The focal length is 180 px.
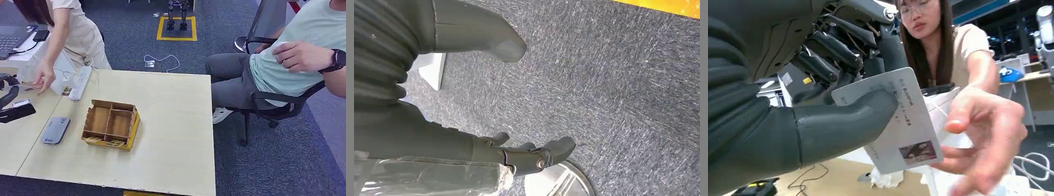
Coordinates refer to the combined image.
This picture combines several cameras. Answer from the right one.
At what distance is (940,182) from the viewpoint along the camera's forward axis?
0.324 meters
